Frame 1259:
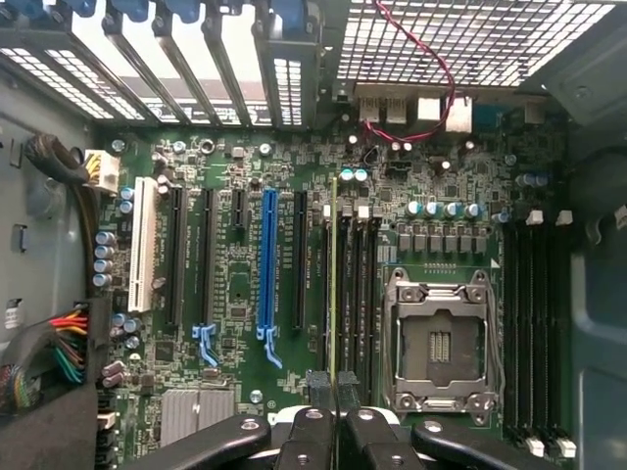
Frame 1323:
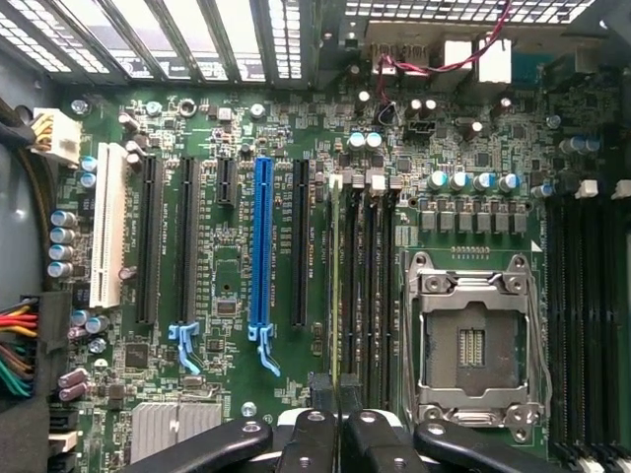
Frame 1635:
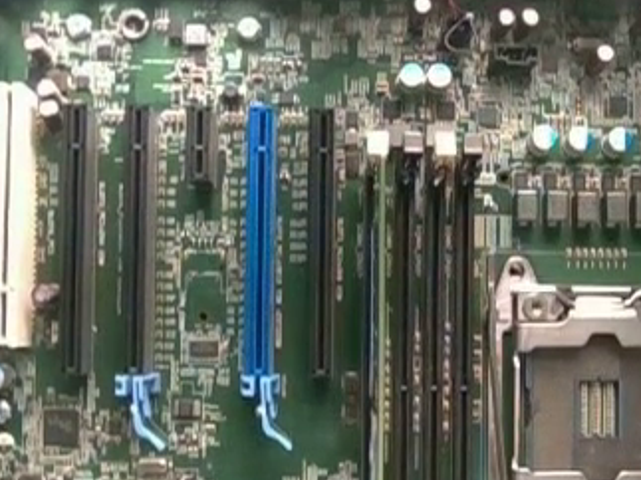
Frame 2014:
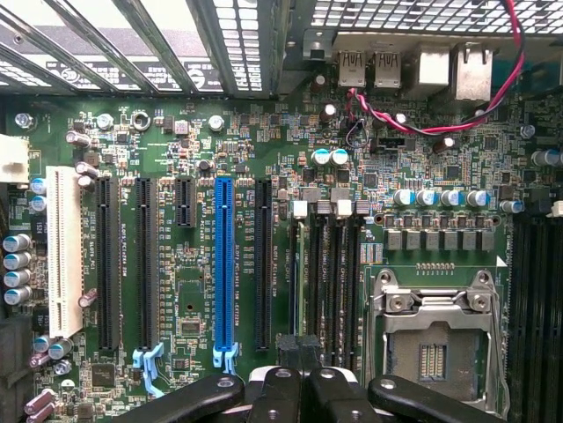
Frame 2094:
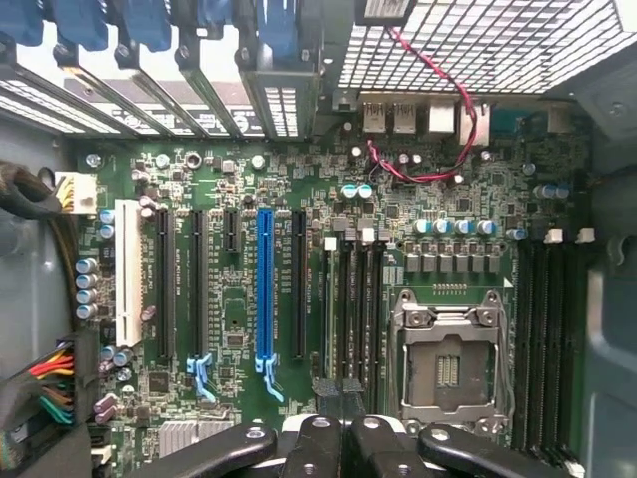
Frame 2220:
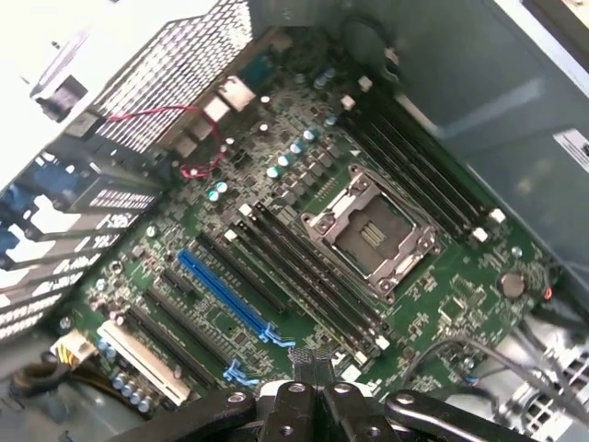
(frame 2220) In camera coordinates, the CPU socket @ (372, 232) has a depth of 11.6 in.
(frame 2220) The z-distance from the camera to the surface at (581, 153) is 7.5 in.
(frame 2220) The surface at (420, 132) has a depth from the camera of 11.6 in.
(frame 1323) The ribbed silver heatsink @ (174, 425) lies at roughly 7.9 in from the camera.
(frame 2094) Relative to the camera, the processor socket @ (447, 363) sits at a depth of 9.8 in.
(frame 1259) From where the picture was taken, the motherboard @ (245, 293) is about 10.1 in away.
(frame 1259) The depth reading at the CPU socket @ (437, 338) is 10.1 in.
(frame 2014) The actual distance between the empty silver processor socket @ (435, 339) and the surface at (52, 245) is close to 8.2 in.
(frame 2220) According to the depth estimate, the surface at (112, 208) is 8.8 in from the camera.
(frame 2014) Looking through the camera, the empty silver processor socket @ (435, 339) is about 7.5 in away.
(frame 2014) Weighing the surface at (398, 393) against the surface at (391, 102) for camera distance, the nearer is the surface at (398, 393).
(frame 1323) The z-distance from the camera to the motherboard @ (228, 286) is 8.4 in.
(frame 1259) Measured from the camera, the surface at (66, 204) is 9.3 in away.
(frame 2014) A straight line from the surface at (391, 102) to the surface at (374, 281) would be 3.8 in long.
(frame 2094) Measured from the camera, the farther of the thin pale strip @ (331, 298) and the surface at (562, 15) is the thin pale strip @ (331, 298).
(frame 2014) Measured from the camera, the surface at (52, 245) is 6.7 in away.
